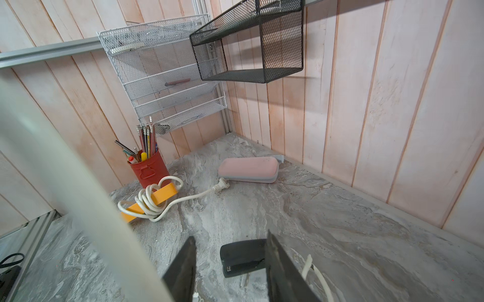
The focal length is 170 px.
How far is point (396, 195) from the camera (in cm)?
34.5
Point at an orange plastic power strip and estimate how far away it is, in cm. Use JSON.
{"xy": [167, 192], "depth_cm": 43.8}
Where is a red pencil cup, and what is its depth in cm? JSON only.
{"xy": [150, 170], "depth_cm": 50.5}
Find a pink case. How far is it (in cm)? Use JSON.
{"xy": [249, 169], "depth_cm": 47.4}
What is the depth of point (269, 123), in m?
0.60
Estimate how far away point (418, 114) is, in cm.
28.0
